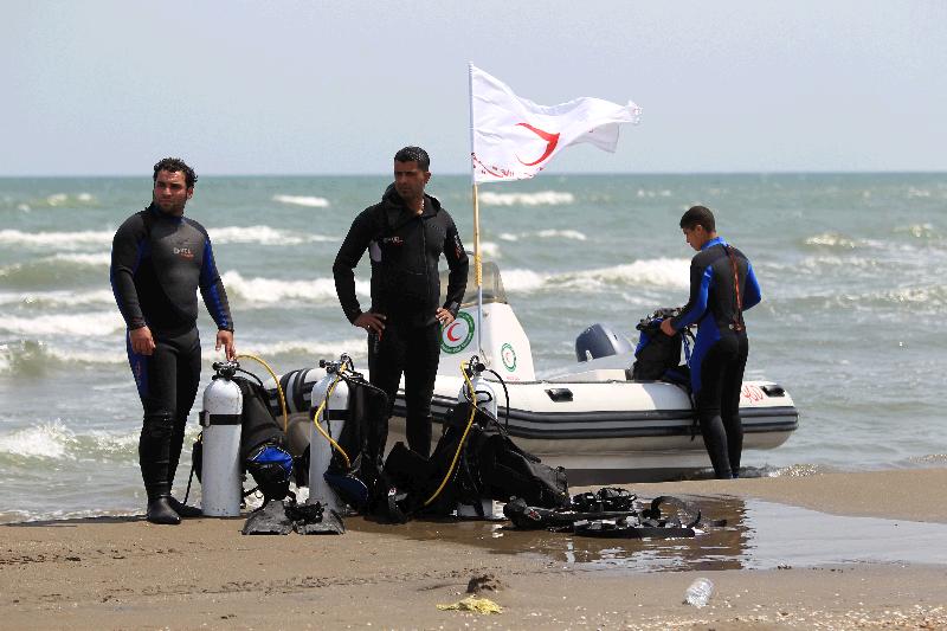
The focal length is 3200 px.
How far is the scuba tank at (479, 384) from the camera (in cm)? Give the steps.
Edge pixels: (471, 356), (497, 418)
True size ≈ 28.6 cm
Size in pixels = sqrt((497 - 471)^2 + (418 - 356)^2) = 67 px
Distance = focal length * true size / size in pixels = 3200 * 28.6 / 67 = 1366.0 cm
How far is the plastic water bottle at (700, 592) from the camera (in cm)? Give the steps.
Edge pixels: (684, 592), (713, 592)
True size ≈ 8.6 cm
Size in pixels = 713 - 684 = 29 px
Distance = focal length * true size / size in pixels = 3200 * 8.6 / 29 = 949.0 cm
